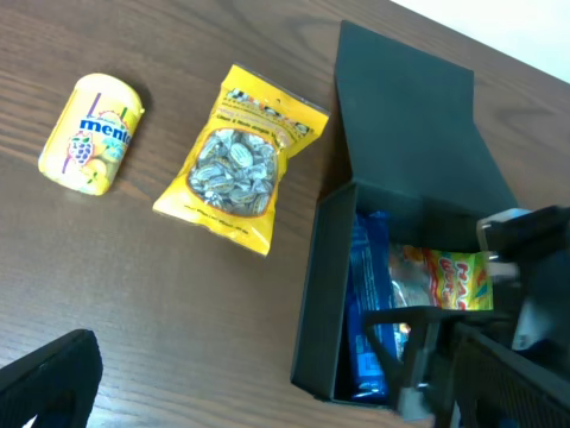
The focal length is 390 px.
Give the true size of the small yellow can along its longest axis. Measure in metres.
0.095

